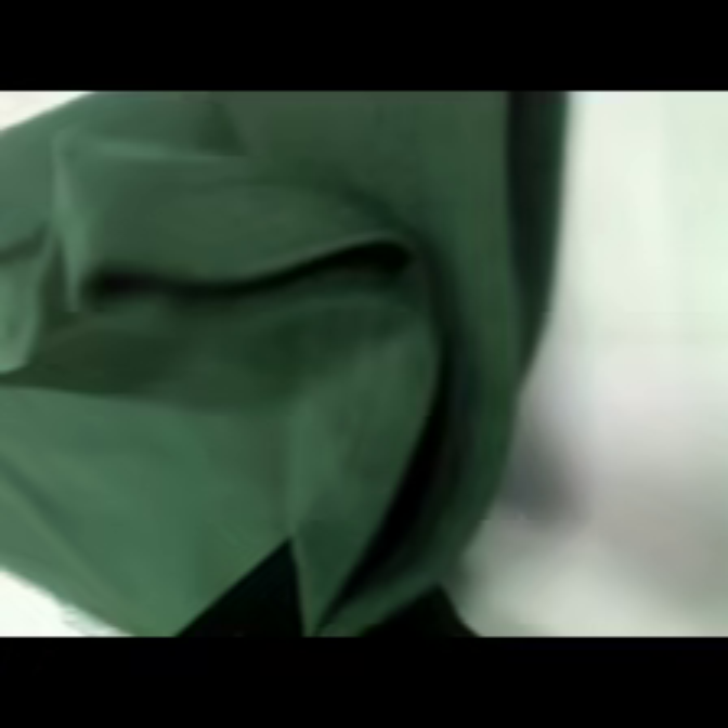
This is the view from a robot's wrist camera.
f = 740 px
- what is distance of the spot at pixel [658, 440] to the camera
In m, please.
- Its depth is about 0.123 metres.
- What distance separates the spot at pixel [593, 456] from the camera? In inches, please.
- Roughly 5.3 inches from the viewpoint.
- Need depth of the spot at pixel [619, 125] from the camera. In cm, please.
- It's about 10.5 centimetres away.
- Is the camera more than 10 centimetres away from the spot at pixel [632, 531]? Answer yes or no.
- yes
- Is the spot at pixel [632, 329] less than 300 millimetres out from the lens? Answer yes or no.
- yes
